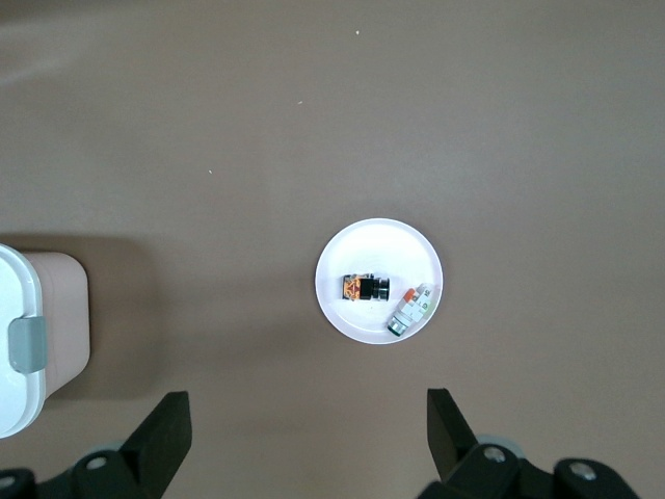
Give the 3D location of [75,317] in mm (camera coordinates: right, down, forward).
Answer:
(-371, 95, 570)

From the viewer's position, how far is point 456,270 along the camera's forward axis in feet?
1.955

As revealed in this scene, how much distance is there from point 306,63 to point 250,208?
0.737ft

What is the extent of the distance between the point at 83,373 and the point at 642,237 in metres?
0.873

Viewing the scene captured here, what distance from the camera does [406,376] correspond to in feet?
2.003

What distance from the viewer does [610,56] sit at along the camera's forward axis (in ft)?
1.847

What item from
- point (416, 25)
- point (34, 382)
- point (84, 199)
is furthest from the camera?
point (84, 199)

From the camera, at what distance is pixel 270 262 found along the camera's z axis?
60.5 cm

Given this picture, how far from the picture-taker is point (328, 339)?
61.1cm

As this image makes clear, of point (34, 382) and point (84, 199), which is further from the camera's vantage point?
point (84, 199)

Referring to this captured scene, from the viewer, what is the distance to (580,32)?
0.562m

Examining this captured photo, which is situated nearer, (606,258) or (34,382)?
(34,382)

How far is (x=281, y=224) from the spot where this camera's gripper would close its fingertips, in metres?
0.453

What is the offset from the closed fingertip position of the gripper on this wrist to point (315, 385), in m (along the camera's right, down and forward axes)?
(-0.019, 0.146, 0.453)

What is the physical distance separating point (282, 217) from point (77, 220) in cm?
31.6

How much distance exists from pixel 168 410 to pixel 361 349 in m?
0.497

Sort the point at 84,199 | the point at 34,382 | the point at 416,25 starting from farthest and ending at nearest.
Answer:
the point at 84,199 → the point at 416,25 → the point at 34,382

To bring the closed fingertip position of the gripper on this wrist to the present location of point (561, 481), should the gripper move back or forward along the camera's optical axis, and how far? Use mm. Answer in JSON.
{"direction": "back", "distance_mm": 70}

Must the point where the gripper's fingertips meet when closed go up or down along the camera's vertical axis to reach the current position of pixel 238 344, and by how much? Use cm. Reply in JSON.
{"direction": "down", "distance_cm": 8.4}

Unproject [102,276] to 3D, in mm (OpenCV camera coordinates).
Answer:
(-359, 38, 616)

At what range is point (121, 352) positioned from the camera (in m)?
0.625

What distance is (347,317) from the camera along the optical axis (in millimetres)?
604

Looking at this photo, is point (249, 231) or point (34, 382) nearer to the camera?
point (34, 382)

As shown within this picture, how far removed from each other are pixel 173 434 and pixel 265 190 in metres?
0.491

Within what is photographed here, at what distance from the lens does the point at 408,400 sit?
0.613 metres

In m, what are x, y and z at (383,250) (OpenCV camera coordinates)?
(0.073, -0.002, 0.596)

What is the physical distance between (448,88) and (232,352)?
507mm
